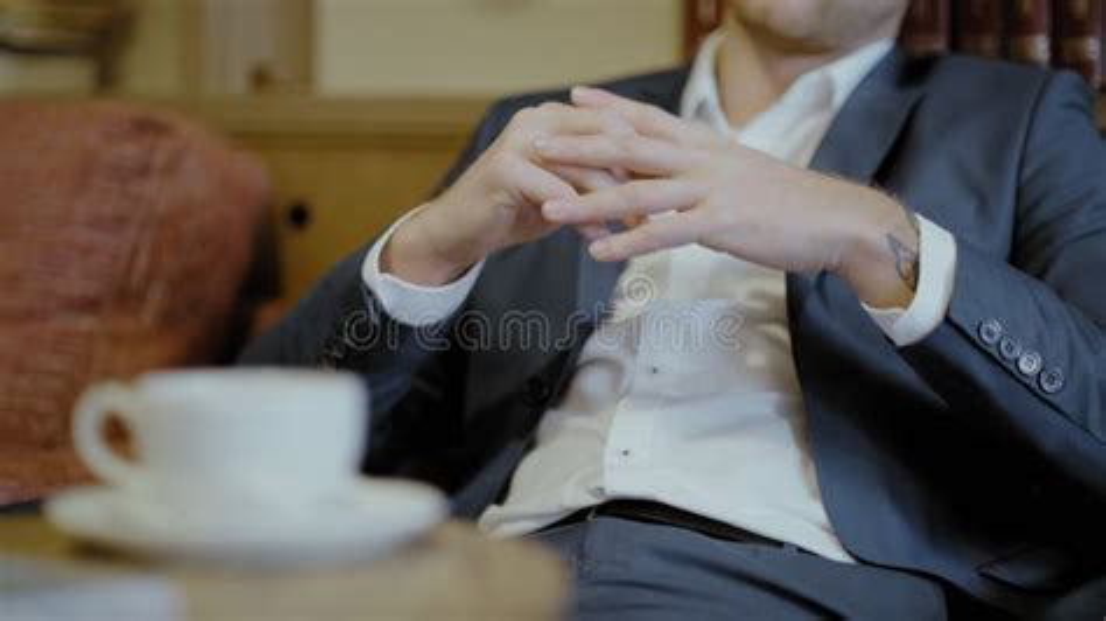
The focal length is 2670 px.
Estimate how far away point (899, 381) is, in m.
1.614
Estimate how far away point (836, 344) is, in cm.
161.3
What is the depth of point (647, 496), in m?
1.590
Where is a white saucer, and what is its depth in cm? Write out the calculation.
Pixel: (253, 531)
Opposite edges: (57, 526), (444, 517)
Size in the image = √((444 - 57)² + (526 - 517)²) = 387 px
Real size ≈ 16.5 cm
Distance from the camera = focal length × real size / size in the image = 2670 × 16.5 / 387 = 113.8 cm
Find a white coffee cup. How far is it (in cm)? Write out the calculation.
Pixel: (229, 435)
Opposite edges: (75, 435), (365, 433)
Size in the image = √((365 - 75)² + (435 - 433)²) = 290 px
Real size ≈ 12.3 cm
Distance from the camera = focal length × real size / size in the image = 2670 × 12.3 / 290 = 113.2 cm
